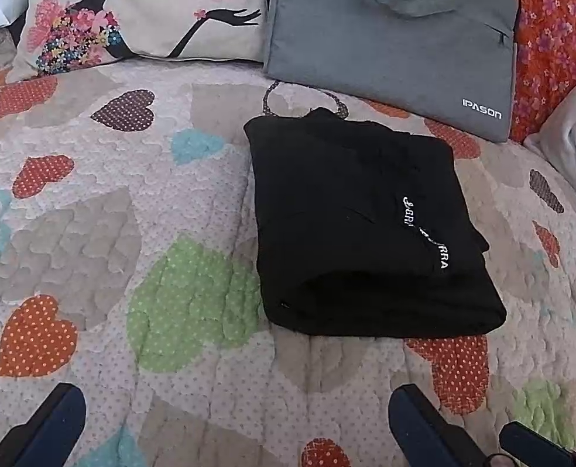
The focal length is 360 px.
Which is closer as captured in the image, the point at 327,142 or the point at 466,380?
the point at 466,380

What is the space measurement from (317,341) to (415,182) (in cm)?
14.4

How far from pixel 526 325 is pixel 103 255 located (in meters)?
0.344

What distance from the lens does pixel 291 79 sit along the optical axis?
1.454 feet

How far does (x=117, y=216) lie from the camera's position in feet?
0.830

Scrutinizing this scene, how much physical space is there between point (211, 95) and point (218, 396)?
1.108ft

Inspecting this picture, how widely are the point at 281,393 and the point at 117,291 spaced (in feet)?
0.392

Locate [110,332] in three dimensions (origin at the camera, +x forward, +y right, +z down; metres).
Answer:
(0.185, -0.103, 0.056)

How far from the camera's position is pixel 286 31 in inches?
16.41

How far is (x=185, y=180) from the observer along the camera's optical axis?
0.293 meters

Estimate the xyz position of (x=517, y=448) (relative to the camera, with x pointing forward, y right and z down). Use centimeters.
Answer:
(15.7, 14.6, 12.1)

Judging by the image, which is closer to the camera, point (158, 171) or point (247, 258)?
point (247, 258)

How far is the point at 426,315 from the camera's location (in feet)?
0.708

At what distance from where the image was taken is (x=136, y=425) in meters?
0.152

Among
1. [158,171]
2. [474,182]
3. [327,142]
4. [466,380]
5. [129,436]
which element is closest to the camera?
[129,436]

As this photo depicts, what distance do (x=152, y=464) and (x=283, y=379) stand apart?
0.085 meters

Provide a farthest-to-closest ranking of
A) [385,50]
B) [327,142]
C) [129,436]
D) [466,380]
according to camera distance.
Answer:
[385,50] → [327,142] → [466,380] → [129,436]

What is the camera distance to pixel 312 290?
7.41 inches

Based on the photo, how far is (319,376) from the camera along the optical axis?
190mm

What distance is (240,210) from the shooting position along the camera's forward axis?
0.277 meters

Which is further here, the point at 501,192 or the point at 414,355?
the point at 501,192

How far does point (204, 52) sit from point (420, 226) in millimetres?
360

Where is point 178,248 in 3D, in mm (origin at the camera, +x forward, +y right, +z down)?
(240, -75, 10)
